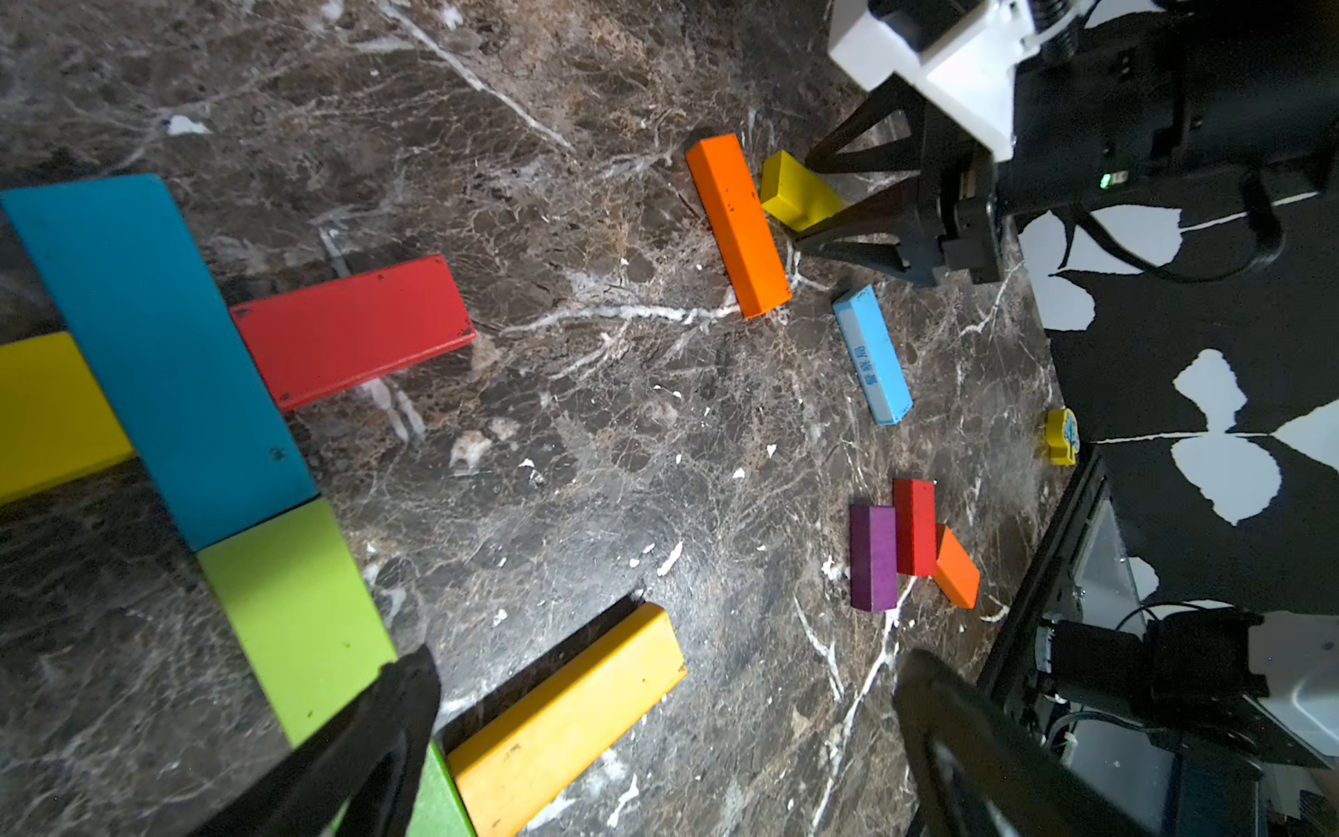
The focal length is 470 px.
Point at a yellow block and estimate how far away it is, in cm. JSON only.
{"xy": [546, 739], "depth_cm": 16.5}
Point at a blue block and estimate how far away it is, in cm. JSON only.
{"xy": [862, 323], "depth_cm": 30.4}
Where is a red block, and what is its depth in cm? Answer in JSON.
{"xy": [328, 335], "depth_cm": 14.1}
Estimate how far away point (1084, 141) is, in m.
0.195
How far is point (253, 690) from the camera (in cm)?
13.5
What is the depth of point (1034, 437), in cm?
48.6
